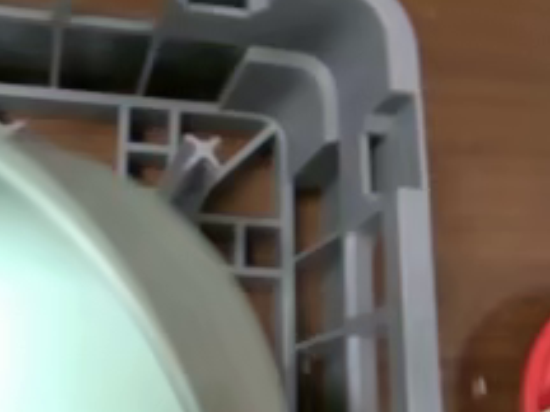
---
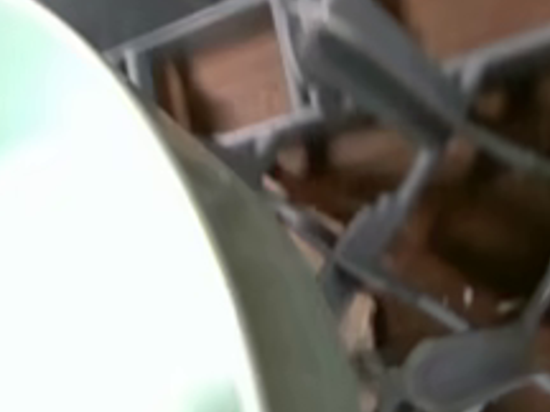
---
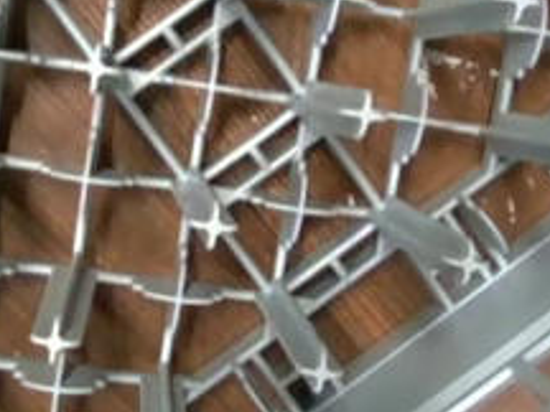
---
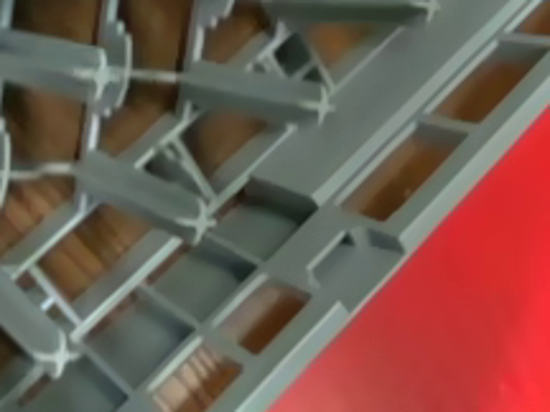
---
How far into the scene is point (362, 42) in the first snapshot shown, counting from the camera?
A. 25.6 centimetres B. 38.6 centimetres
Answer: A
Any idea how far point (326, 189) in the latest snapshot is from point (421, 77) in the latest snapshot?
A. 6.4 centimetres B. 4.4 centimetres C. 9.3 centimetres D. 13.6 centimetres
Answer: A
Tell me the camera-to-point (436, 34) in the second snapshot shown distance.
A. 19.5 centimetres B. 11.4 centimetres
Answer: A
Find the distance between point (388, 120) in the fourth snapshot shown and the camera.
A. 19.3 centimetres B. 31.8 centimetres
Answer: B
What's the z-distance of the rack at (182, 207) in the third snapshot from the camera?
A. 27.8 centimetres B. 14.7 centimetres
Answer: A
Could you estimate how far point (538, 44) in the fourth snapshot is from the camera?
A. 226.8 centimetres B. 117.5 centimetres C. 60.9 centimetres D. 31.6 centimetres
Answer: D
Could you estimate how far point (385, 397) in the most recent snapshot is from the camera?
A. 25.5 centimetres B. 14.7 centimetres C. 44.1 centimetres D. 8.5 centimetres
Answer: C
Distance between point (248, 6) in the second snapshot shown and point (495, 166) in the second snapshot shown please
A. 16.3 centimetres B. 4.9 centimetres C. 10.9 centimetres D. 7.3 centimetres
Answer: D
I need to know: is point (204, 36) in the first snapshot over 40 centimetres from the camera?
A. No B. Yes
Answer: A
